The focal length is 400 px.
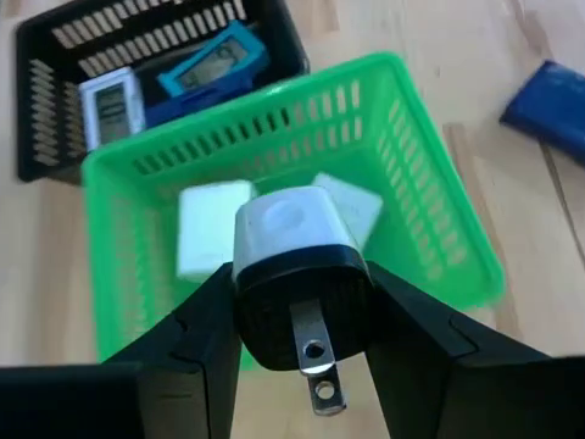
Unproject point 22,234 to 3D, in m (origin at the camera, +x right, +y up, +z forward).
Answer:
(-0.171, -0.010, 0.241)

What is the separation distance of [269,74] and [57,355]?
0.664ft

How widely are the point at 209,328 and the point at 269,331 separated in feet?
0.070

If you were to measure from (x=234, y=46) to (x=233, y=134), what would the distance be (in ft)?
0.283

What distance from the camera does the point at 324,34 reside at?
0.254 m

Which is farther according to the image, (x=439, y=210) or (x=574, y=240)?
(x=574, y=240)

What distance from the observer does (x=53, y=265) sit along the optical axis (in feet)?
0.757

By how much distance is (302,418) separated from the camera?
18.4 cm

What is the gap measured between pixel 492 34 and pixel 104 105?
0.238 m

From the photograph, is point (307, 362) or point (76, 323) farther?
point (76, 323)

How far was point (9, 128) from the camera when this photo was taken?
27.2 cm

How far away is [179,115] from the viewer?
210mm

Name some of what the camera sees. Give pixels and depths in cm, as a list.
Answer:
- metal prongs [316,354]: 7.9 cm
- green tray [432,200]: 16.8 cm

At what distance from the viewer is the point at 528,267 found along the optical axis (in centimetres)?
19.1

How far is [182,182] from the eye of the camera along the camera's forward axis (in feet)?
0.692

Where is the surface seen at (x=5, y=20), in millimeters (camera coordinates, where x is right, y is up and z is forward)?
(-238, 165, 312)

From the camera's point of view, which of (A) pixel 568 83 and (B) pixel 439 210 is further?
(A) pixel 568 83

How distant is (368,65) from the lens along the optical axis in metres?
0.173
